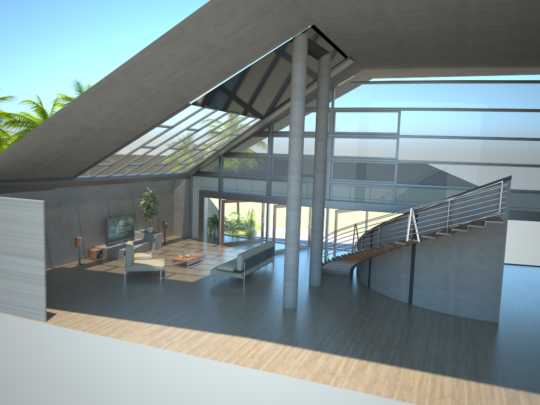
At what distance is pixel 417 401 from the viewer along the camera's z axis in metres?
7.69

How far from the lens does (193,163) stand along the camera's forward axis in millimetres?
19288

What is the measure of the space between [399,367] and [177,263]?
31.5 ft

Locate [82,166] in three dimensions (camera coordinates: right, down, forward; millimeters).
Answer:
(-5556, -1070, 13859)

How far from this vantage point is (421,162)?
16771 mm

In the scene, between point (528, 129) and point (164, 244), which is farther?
point (164, 244)

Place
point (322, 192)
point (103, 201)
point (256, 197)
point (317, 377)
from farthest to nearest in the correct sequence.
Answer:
point (256, 197) → point (103, 201) → point (322, 192) → point (317, 377)

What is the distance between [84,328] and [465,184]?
13129mm

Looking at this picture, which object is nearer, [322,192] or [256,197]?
[322,192]

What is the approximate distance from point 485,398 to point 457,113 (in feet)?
36.4

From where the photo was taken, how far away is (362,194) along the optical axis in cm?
1754

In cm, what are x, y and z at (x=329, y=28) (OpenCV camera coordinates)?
(149, -434, 1164)

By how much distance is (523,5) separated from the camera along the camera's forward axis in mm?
9440

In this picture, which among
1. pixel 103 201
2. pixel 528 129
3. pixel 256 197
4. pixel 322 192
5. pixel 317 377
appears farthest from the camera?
pixel 256 197

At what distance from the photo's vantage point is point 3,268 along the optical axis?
1095cm

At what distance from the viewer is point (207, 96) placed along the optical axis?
12.7 m

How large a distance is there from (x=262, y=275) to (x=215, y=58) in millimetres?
7369

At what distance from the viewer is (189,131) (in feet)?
48.9

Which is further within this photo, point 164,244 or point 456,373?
point 164,244

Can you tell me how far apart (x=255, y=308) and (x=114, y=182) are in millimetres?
7626

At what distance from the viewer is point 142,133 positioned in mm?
13299

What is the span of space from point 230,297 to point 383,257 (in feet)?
14.9

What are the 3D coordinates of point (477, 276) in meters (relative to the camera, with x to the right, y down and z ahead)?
(5.16, 1.84, 11.63)
